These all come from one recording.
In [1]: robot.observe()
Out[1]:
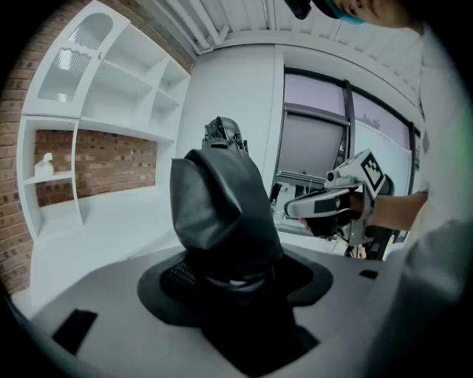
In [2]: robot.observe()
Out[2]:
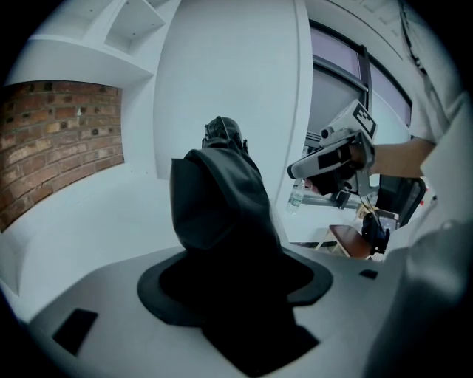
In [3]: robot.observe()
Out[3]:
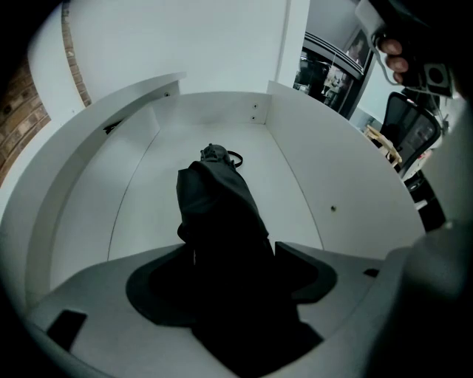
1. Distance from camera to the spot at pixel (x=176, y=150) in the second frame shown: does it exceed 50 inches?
No
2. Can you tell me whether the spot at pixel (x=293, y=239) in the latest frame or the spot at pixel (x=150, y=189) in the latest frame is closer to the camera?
The spot at pixel (x=293, y=239) in the latest frame
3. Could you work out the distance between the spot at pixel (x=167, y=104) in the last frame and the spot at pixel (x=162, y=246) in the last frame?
11.4 inches
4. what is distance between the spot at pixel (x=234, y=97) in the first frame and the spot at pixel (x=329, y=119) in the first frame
45.7 inches
